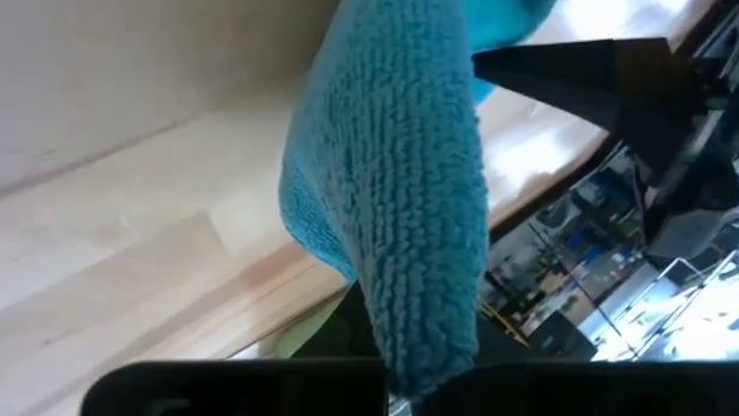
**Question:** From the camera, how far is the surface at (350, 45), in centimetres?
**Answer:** 8.6 cm

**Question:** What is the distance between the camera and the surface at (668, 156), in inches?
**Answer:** 5.4 in

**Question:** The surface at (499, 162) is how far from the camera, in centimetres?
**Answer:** 38.5 cm

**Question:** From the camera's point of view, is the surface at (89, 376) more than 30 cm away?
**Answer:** No

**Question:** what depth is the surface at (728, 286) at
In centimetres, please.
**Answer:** 252.7 cm

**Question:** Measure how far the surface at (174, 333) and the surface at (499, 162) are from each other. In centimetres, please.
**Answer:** 31.3 cm

